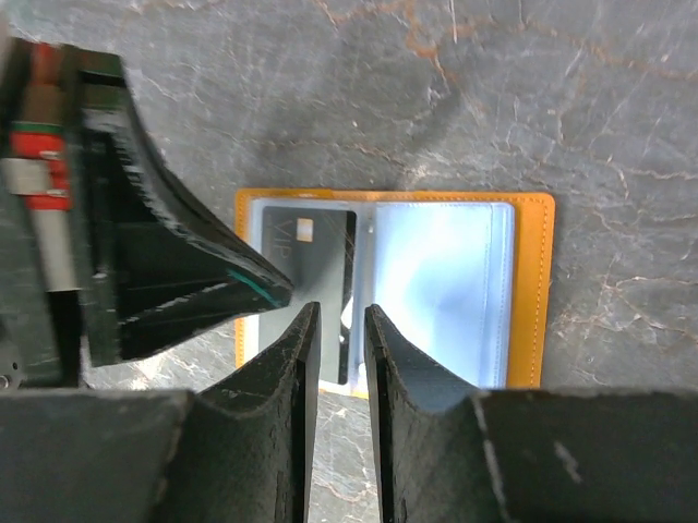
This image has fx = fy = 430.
> How far away from the viewer does point (x=654, y=321) sit?
That's 16.8 cm.
> What's the range from the camera to point (x=500, y=27)?
Around 17.9 cm.
> What's the camera's distance to point (x=327, y=331)?
21.2 cm from the camera.
> Say the depth of point (x=591, y=195).
The depth is 17.2 cm.
> Tell me how far into the scene point (x=349, y=75) sits, measured from the camera.
Around 20.7 cm.
